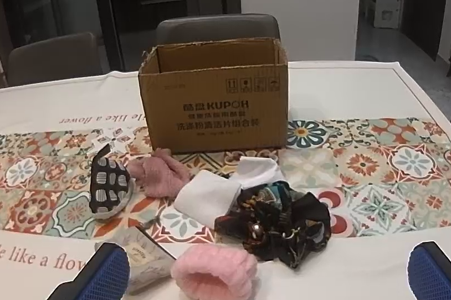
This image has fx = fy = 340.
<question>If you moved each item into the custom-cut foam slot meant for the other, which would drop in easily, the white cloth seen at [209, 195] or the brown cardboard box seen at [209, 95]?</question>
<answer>The white cloth</answer>
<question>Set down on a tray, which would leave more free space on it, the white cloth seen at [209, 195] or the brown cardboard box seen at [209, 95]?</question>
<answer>The white cloth</answer>
